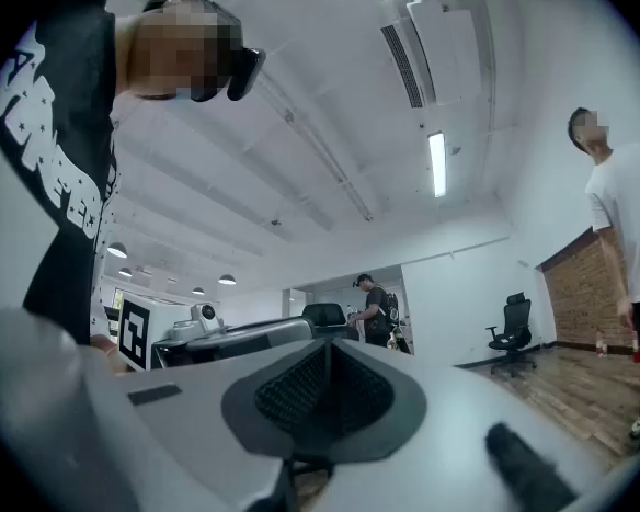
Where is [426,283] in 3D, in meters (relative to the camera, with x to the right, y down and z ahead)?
(2.114, 0.546, 2.869)

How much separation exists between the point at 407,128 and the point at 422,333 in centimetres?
356.4

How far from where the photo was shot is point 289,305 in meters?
5.19

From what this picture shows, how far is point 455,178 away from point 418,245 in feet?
5.22

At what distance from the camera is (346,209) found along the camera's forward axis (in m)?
3.95

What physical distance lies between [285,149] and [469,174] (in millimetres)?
3516

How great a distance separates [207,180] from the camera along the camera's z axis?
2.99m

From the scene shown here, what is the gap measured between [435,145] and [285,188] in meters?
2.78

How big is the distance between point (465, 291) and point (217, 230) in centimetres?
644.1

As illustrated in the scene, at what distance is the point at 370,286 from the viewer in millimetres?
2330

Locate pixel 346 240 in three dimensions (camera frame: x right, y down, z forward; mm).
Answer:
(703, -405, 4256)

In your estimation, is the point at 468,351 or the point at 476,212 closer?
the point at 468,351

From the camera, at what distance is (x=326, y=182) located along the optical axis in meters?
3.11

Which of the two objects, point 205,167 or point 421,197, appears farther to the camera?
point 421,197

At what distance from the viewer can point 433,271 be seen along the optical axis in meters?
2.85

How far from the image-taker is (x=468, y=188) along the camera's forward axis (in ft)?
8.53

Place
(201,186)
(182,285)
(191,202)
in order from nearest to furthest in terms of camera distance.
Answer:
(201,186) → (191,202) → (182,285)

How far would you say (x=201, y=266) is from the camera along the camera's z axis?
5.99m

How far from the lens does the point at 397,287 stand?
503.9cm

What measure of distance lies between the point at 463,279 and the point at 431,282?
62.1cm

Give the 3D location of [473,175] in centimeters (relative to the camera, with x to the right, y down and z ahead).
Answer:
(302.2, -160.4, 229.3)

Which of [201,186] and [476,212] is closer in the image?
[476,212]

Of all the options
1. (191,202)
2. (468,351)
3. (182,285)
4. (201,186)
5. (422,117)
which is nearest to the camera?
(422,117)
